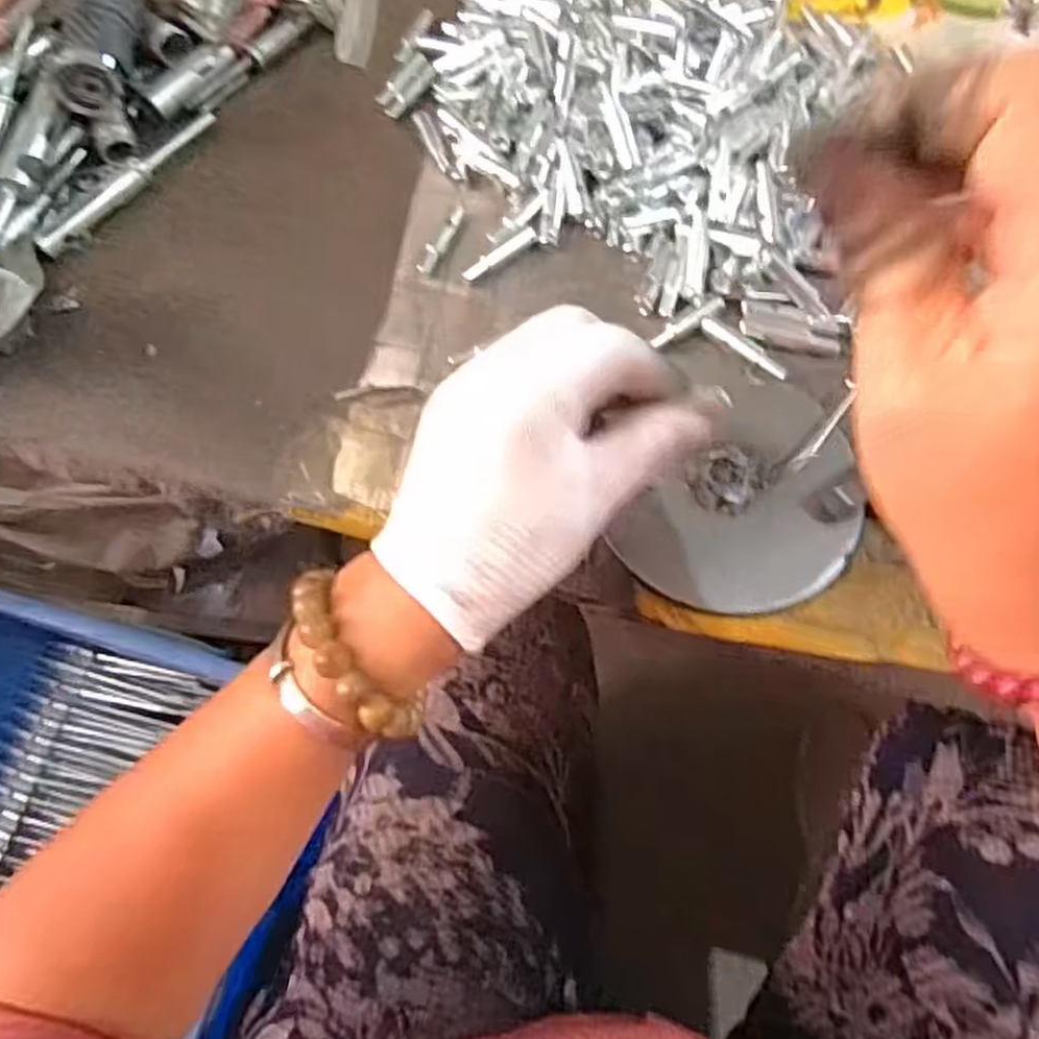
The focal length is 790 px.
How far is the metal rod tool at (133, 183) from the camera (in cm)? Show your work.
Edge pixels: (41, 254), (202, 111)
Real size across the view ≈ 13.5 cm
Size in pixels = √((202 - 41)² + (254 - 111)²) = 215 px
Distance = focal length × real size / size in pixels = 790 × 13.5 / 215 = 49.6 cm
